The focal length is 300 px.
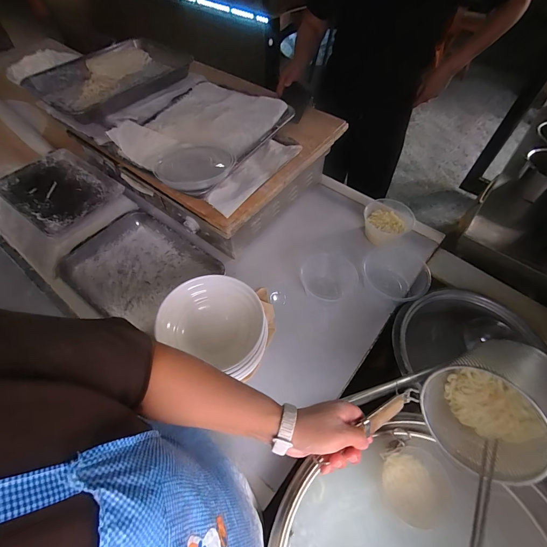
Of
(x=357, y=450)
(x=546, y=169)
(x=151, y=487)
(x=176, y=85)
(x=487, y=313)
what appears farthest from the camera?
(x=546, y=169)

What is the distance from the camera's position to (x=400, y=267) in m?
0.880

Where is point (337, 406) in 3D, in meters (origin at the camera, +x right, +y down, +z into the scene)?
(0.082, 0.170, 0.386)

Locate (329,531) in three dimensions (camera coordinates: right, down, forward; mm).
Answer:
(125, 570, 669)

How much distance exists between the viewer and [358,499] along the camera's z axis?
69.9 centimetres

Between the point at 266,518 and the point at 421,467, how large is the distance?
379mm

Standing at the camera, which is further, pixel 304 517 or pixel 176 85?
pixel 176 85

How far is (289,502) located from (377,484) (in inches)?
11.26

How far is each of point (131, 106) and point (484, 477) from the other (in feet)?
3.535

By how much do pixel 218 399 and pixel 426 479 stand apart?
1.956 feet

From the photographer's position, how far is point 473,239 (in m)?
0.899

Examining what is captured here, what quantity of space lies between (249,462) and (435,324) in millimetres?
615

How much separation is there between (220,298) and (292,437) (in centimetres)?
34.9

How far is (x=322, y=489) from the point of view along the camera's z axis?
0.725 meters

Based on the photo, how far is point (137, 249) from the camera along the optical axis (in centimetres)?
93.2

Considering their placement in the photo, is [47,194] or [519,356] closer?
[519,356]

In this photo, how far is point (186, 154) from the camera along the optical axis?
687 millimetres

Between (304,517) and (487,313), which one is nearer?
(304,517)

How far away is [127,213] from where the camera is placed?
93.6 cm

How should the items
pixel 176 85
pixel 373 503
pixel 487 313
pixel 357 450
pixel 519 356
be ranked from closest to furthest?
pixel 357 450
pixel 519 356
pixel 373 503
pixel 487 313
pixel 176 85

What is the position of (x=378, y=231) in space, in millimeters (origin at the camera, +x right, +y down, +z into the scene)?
(318, -127, 917)

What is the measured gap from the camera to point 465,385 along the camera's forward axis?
524 mm

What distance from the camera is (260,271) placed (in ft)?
3.180
